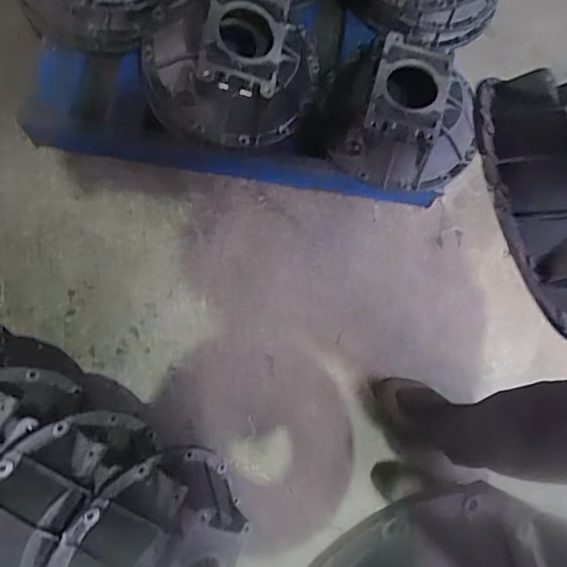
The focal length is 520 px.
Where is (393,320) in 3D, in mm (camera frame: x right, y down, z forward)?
(264, 89, 1243)

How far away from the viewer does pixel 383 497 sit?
1099 millimetres

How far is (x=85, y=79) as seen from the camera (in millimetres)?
1136

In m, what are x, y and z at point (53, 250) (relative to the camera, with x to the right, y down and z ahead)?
(-0.527, -0.077, 1.210)

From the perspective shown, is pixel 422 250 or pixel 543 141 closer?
pixel 543 141

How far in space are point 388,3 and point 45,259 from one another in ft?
3.27

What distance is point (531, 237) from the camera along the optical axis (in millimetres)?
618

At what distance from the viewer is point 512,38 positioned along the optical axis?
166.3cm

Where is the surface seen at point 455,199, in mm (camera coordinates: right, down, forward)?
(456, -221, 1358)

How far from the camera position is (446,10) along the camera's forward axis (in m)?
1.20

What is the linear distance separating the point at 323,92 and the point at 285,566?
106.1 centimetres

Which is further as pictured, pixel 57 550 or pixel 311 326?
pixel 311 326

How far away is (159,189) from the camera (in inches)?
50.13

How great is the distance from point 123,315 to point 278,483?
50.0 cm

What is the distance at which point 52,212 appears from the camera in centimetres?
123.2

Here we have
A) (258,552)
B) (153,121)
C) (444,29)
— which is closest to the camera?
(258,552)

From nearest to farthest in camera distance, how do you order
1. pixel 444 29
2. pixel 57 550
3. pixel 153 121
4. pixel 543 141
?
1. pixel 543 141
2. pixel 57 550
3. pixel 153 121
4. pixel 444 29

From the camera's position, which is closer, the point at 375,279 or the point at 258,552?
the point at 258,552

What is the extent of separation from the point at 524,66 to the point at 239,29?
3.613ft

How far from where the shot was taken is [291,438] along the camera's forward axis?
1.14 meters

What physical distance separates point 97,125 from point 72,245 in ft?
0.91

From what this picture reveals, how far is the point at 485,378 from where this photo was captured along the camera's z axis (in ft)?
3.90

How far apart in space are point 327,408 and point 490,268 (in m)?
0.54
